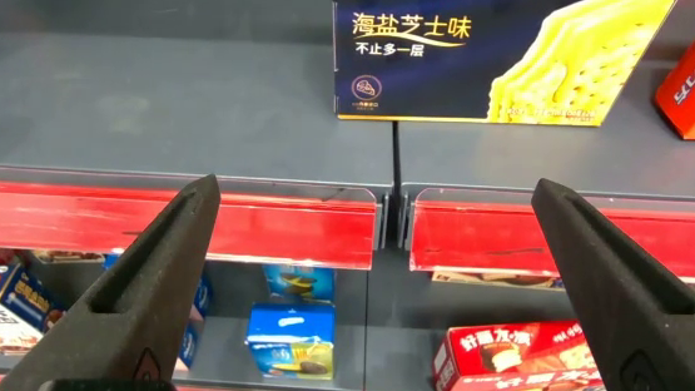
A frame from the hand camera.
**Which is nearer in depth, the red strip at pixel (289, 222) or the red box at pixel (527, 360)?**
The red strip, by the look of it.

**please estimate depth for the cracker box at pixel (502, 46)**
21.2 centimeters or so.

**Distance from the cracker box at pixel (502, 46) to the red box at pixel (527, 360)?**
I'd say 37.8 centimeters.

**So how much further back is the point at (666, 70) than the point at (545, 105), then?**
4.7 centimeters farther.

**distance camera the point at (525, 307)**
It's about 59.5 centimeters away.

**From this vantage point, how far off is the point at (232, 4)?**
The point at (232, 4) sits about 34.0 centimeters away.

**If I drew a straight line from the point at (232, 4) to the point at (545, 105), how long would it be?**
About 25.6 centimeters apart.

